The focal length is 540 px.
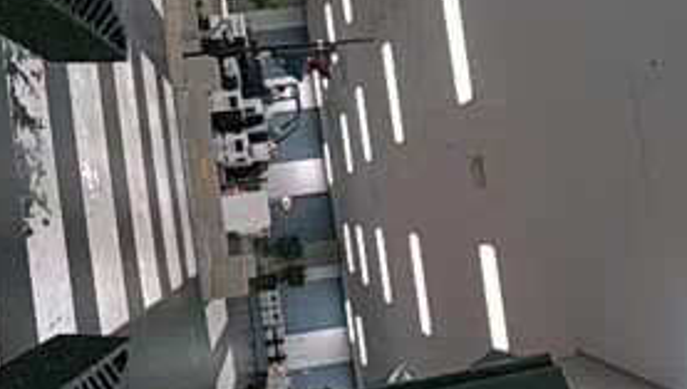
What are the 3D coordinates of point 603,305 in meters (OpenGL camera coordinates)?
(1.359, -0.585, -2.849)

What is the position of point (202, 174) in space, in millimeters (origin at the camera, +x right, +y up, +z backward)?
(-1880, 262, -7093)

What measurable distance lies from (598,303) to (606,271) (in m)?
0.213

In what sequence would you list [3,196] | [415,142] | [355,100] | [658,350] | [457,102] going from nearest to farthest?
[3,196], [658,350], [457,102], [415,142], [355,100]

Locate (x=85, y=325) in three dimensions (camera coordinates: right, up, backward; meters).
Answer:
(-1.345, -0.687, -2.751)

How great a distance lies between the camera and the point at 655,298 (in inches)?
95.78

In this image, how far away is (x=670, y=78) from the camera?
85.53 inches

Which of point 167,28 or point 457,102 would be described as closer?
point 457,102

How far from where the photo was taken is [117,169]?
3712mm

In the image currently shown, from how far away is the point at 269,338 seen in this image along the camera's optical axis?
13223 mm

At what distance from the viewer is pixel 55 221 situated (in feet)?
8.454

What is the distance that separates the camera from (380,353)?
10189 mm

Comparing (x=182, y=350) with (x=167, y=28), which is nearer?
(x=182, y=350)

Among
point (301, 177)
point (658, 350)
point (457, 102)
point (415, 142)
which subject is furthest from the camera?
point (301, 177)

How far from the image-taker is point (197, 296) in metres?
6.053

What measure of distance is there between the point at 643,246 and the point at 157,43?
5043 millimetres

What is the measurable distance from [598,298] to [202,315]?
4.599m

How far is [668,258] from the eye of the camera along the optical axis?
2317mm

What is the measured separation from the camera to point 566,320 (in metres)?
3.241

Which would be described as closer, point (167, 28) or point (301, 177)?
point (167, 28)

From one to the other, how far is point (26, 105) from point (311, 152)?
1063.2 cm

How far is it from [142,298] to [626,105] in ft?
10.843

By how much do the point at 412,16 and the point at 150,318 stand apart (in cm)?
389.8
